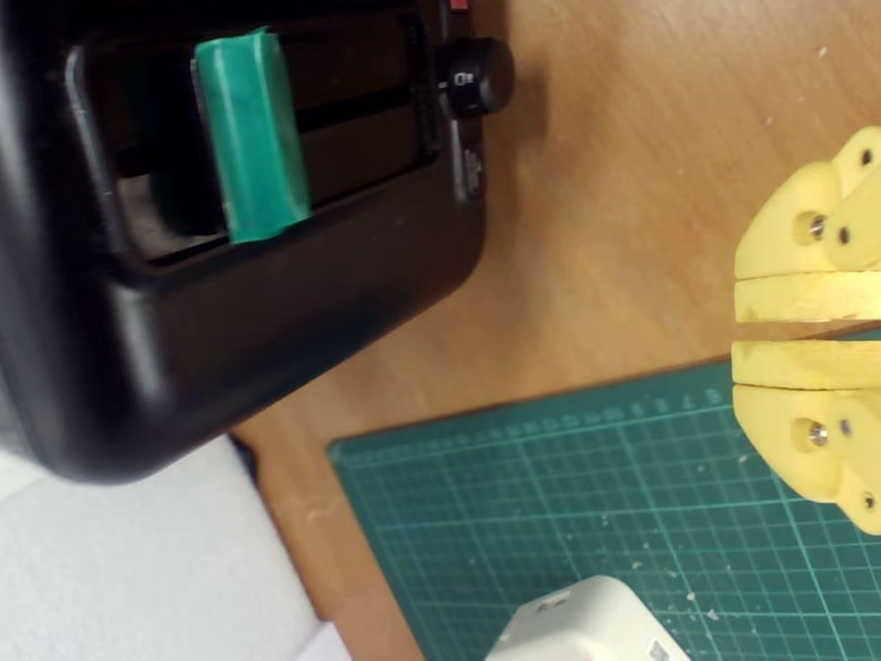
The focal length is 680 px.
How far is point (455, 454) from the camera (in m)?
0.520
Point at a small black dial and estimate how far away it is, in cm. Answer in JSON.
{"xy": [473, 78], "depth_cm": 32.4}
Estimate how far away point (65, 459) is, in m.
0.252
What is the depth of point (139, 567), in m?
0.610
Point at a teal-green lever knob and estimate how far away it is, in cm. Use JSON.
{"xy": [248, 137], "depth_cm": 21.1}
